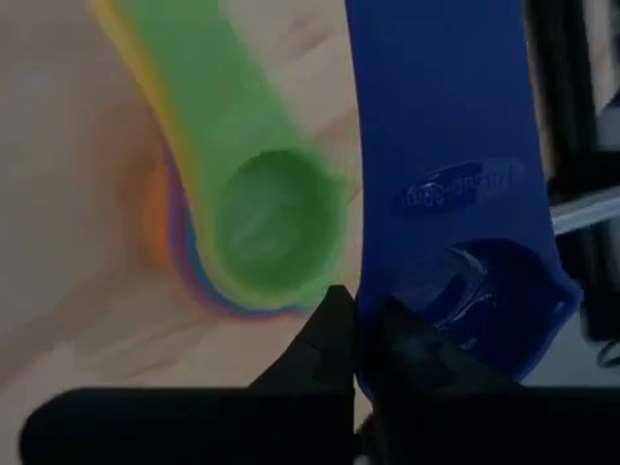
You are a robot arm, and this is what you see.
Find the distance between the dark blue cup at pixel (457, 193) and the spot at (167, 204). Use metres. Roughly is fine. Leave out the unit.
0.15
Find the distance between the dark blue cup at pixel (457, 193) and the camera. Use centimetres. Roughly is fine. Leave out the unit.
9
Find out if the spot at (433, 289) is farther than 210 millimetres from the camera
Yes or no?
no
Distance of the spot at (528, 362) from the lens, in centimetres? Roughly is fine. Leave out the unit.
11
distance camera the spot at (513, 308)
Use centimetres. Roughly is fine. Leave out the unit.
11
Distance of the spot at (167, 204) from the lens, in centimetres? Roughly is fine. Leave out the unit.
20
